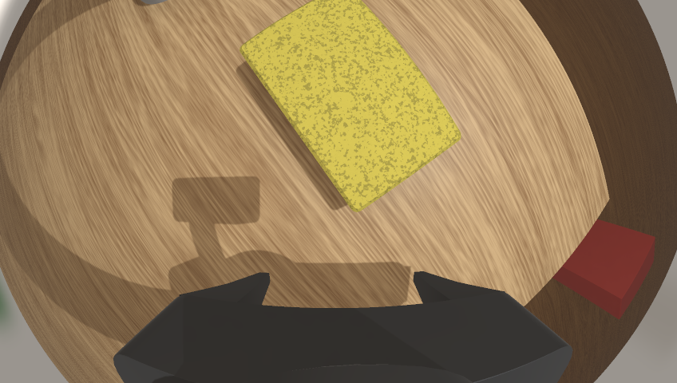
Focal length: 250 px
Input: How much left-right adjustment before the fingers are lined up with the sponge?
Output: 0.4 centimeters to the right
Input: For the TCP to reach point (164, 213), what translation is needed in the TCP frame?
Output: 13.2 centimeters to the left; 3.1 centimeters up; 2.3 centimeters forward
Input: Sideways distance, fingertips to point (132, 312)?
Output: 20.6 centimeters to the left
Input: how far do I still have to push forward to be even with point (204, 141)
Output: 2.3 centimeters
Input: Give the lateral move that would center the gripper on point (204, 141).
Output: 9.2 centimeters to the left
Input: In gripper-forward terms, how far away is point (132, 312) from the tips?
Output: 2.4 centimeters
